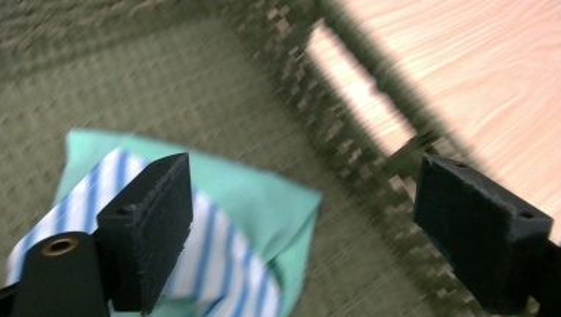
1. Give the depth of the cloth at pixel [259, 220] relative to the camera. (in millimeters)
About 215 millimeters.
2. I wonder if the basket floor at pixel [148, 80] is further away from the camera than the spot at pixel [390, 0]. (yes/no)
No.
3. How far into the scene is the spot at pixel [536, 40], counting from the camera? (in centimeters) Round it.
About 33 centimeters.
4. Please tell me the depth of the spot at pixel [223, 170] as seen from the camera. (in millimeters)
About 225 millimeters.
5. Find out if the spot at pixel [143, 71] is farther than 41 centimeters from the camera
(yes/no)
No.
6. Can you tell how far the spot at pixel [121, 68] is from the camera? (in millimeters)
About 250 millimeters.
